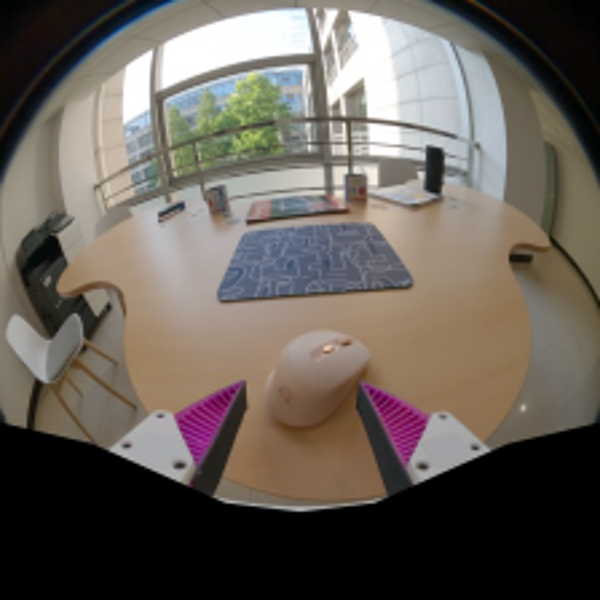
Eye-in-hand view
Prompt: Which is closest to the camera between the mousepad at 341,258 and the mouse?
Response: Going with the mouse.

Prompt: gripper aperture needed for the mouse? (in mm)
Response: Close to 65 millimetres.

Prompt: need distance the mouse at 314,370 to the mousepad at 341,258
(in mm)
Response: Just about 254 millimetres.

